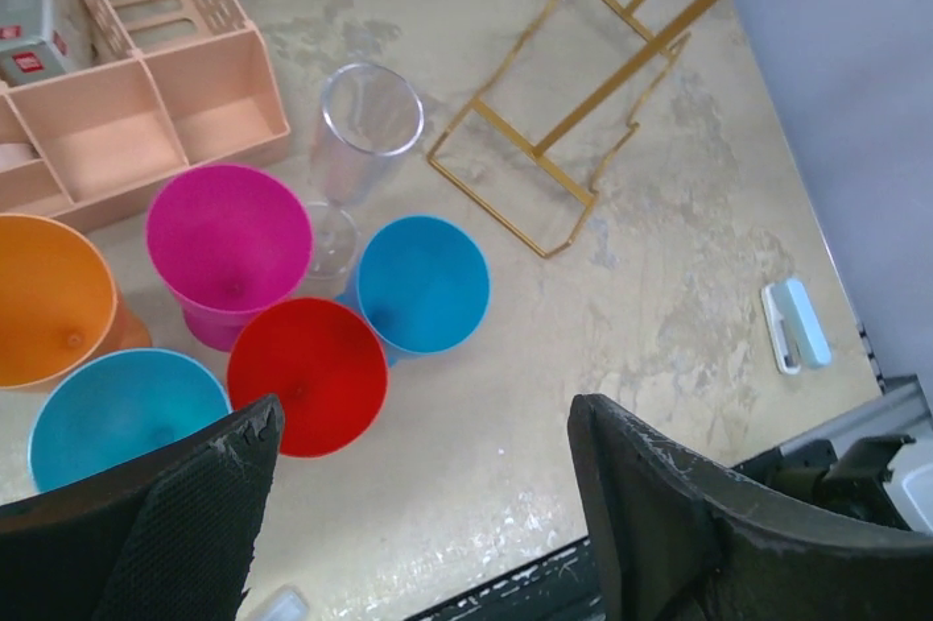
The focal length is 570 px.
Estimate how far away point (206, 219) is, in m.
0.335
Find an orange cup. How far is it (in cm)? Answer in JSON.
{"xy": [13, 311], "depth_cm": 31.4}
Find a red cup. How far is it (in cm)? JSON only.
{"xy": [305, 356], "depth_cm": 36.2}
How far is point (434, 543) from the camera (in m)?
0.463
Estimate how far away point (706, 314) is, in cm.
62.8
